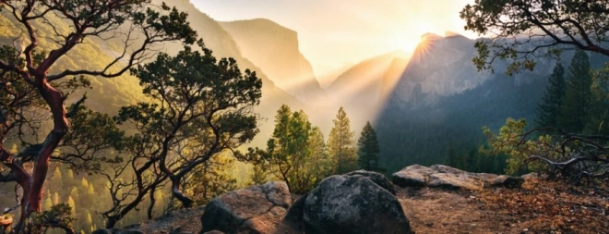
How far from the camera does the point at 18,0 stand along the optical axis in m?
13.7

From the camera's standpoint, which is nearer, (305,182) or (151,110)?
(151,110)

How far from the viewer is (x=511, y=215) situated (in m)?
11.5

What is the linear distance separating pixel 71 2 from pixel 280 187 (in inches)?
433

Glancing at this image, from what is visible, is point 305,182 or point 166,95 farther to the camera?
point 305,182

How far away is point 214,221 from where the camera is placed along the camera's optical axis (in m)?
12.4

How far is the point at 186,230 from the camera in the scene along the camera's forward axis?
1387 cm

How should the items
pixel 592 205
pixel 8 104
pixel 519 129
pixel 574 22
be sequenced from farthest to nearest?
1. pixel 519 129
2. pixel 8 104
3. pixel 592 205
4. pixel 574 22

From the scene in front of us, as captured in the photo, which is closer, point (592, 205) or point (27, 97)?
point (592, 205)

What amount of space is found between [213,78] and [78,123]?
22.0 feet

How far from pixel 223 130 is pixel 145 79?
215 inches

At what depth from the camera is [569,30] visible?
11148 mm

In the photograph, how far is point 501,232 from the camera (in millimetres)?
10102

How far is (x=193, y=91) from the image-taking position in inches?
720

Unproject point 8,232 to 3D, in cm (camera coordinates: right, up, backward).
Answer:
(-1114, -435, -1240)

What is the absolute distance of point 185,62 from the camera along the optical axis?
16.6m

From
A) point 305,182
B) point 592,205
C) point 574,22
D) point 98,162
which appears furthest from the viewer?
point 305,182

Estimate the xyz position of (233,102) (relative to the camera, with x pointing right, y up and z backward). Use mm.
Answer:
(-4036, 844, -18812)

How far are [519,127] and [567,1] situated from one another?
18.7 m

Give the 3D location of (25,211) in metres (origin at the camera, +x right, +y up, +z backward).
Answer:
(-10.20, -3.44, -12.02)

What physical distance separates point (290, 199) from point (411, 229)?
5902 millimetres

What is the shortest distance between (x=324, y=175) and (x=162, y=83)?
131ft

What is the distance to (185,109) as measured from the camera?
17859 mm
